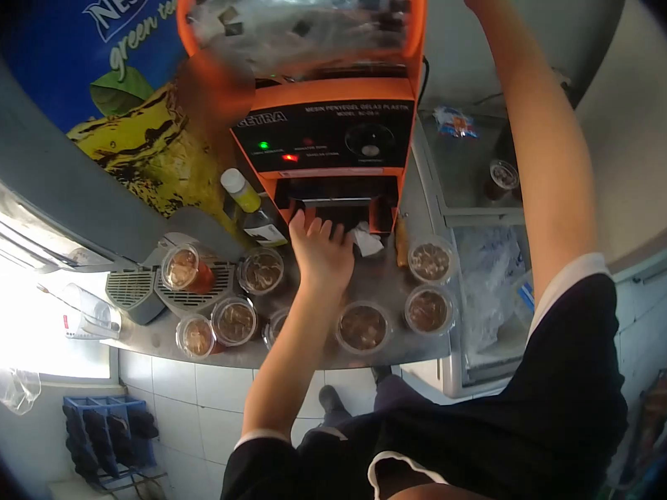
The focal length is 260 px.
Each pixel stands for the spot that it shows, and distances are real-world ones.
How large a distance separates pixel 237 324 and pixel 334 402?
0.935m

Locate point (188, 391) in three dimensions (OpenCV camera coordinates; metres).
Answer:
(-0.910, 0.884, 1.235)

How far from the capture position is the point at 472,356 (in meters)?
0.511

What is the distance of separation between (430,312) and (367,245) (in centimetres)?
19.5

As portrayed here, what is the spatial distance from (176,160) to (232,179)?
88mm

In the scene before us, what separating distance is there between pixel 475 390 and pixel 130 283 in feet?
2.945

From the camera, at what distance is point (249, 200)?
0.371 meters

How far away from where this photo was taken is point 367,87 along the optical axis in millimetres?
217

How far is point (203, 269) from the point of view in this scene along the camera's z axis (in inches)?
17.12

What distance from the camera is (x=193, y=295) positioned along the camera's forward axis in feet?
1.609

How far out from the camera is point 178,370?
1264 millimetres

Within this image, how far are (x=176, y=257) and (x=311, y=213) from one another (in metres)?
0.297

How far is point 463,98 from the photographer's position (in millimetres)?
695

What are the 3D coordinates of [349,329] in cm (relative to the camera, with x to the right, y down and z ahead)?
(2.6, 13.1, 40.9)

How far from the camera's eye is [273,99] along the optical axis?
0.757 feet

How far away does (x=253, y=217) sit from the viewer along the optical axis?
1.366 ft

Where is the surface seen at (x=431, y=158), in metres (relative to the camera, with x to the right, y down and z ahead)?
(0.282, -0.265, 0.670)
